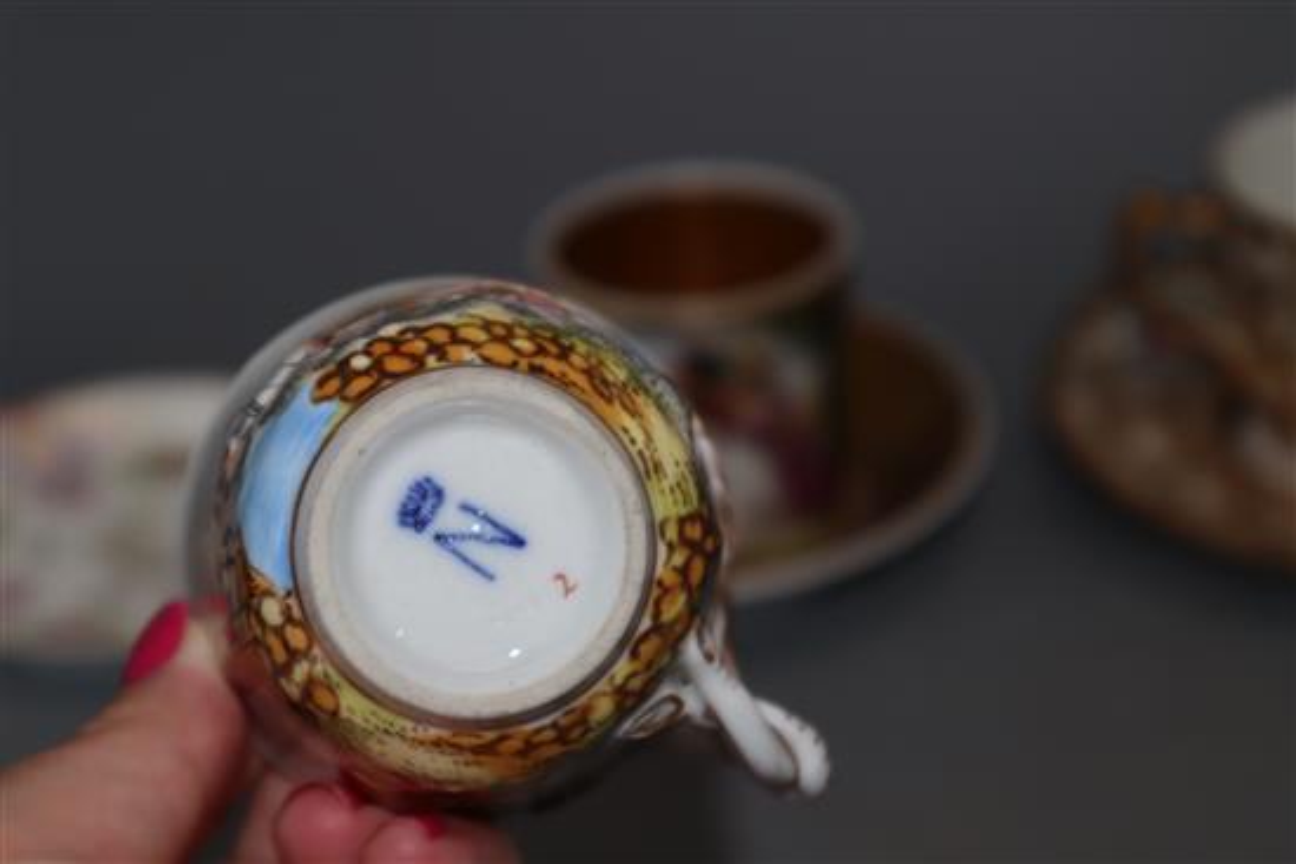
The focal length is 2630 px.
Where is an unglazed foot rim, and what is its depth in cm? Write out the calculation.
Pixel: (472, 547)
Endpoints: (302, 504), (646, 585)
Span in pixels = √((646 - 302)² + (585 - 504)²) = 353 px
Actual span ≈ 4.4 cm
Depth = focal length · actual span / span in pixels = 2630 · 4.4 / 353 = 32.8 cm
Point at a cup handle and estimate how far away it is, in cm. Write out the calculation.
Pixel: (738, 716)
Endpoints: (679, 669), (825, 785)
Span in pixels = √((825 - 679)² + (785 - 669)²) = 186 px
Actual span ≈ 2.4 cm
Depth = focal length · actual span / span in pixels = 2630 · 2.4 / 186 = 33.9 cm
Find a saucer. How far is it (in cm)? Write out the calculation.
Pixel: (889, 460)
Endpoints: (774, 599), (957, 351)
Span in pixels = √((957 - 774)² + (599 - 351)²) = 308 px
Actual span ≈ 6.0 cm
Depth = focal length · actual span / span in pixels = 2630 · 6.0 / 308 = 51.2 cm
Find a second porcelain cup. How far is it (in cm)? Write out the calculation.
Pixel: (729, 316)
Endpoints: (644, 170), (832, 509)
Span in pixels = √((832 - 644)² + (509 - 170)²) = 388 px
Actual span ≈ 7.2 cm
Depth = focal length · actual span / span in pixels = 2630 · 7.2 / 388 = 48.8 cm
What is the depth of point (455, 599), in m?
0.326
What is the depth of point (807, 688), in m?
0.479
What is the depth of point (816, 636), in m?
0.488
